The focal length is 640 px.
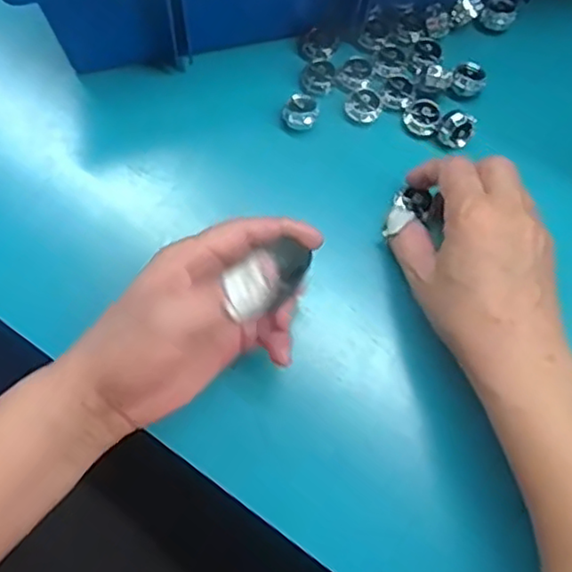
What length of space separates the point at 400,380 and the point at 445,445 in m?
0.040

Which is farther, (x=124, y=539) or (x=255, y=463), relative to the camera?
(x=124, y=539)

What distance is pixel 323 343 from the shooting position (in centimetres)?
39.8

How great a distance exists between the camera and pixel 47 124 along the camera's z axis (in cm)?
42.9

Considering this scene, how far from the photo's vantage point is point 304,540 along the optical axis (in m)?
0.378

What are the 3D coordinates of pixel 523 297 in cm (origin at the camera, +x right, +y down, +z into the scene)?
(11.8, 0.3, 34.1)

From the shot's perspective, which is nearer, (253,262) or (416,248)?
(253,262)

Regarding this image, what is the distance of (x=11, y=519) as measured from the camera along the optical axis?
1.066 feet

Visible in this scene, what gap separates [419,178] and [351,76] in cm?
9.9

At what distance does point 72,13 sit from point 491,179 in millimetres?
302

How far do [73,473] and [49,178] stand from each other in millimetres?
192

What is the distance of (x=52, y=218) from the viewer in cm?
41.1

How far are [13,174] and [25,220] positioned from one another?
34 mm

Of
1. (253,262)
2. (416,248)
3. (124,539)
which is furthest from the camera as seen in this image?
(124,539)

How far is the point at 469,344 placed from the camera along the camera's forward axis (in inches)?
13.38

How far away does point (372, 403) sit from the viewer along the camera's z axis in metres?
0.392

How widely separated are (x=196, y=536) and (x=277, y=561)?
77 mm

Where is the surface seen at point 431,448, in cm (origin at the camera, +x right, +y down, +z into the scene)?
(7.8, 8.7, 38.3)

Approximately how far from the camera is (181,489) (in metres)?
0.621

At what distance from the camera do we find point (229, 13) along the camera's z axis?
408 millimetres

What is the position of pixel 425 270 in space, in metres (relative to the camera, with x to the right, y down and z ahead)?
(0.078, -0.011, 0.376)

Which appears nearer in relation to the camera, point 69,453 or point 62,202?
point 69,453

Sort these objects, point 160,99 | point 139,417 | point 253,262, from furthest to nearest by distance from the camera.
point 160,99 → point 139,417 → point 253,262
